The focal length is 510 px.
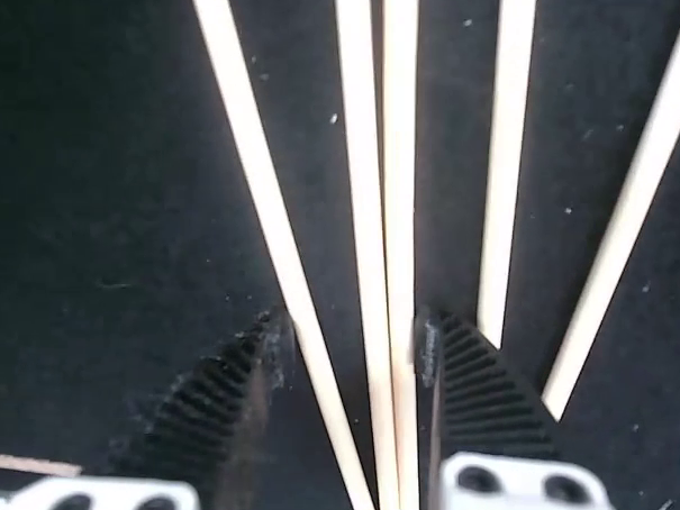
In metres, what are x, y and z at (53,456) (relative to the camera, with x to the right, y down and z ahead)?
(-0.084, 0.059, 0.149)

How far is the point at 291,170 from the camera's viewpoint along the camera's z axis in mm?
111

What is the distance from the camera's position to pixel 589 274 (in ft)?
0.40

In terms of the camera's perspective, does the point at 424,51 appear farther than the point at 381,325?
No

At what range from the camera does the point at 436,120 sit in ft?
0.35

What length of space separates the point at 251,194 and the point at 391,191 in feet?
0.10

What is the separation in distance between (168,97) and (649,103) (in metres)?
0.10

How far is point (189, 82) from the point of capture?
4.01 inches

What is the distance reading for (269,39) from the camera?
0.323ft

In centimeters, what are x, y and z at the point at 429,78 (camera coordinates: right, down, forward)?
(1.8, -3.5, 10.1)

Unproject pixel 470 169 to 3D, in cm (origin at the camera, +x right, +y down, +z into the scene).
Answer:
(2.8, -1.9, 11.1)

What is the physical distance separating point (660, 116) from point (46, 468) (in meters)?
0.18

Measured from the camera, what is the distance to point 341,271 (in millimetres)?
124

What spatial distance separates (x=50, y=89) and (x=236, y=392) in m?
0.07

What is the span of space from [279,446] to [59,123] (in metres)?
0.10

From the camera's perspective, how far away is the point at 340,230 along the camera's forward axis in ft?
0.39

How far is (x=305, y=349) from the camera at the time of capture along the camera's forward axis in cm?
13.4

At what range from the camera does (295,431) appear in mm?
150

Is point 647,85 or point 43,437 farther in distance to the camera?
point 43,437

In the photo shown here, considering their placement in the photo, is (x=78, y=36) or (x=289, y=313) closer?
(x=78, y=36)
